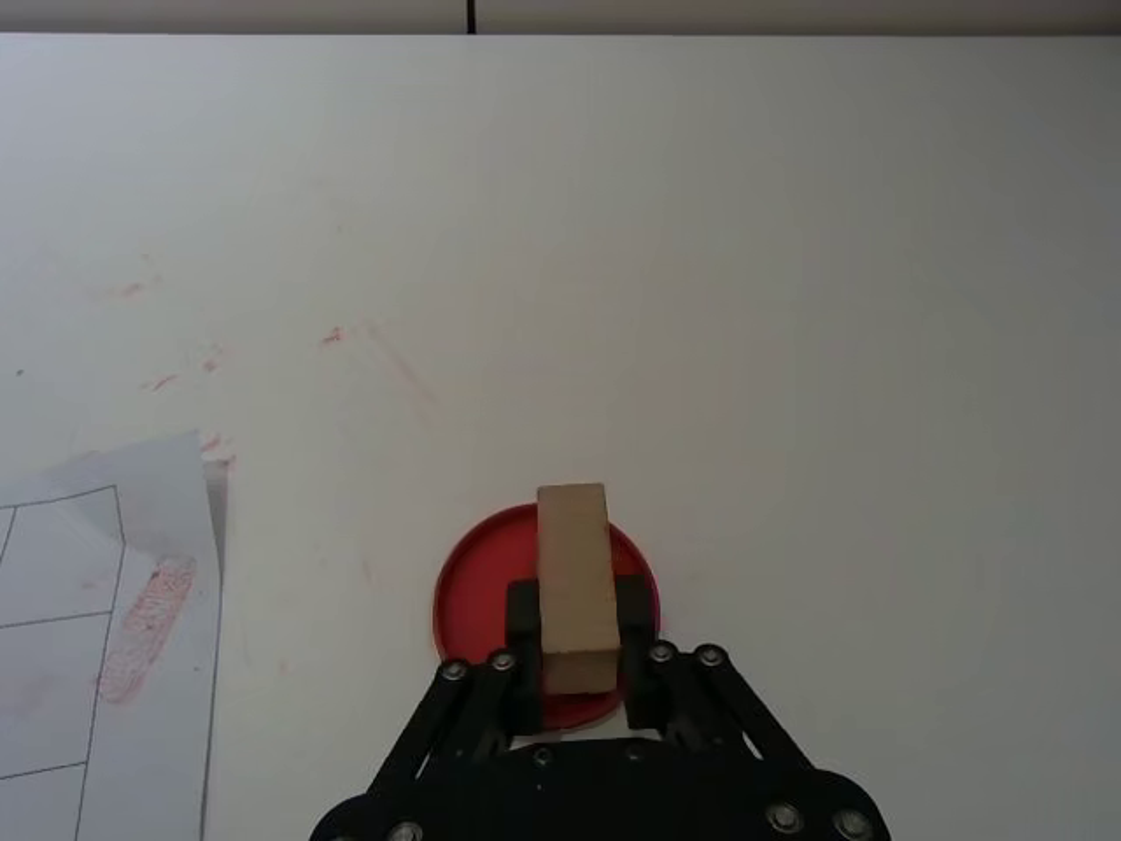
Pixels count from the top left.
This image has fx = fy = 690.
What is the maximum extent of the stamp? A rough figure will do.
~0.05 m.
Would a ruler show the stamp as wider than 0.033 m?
No.
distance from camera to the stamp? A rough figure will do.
~0.17 m.
